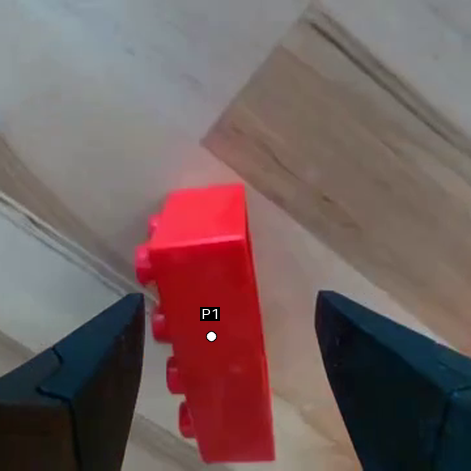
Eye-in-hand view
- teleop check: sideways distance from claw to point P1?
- Left by 0.007 m
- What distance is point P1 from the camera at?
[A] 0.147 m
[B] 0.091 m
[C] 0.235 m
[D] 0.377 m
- B
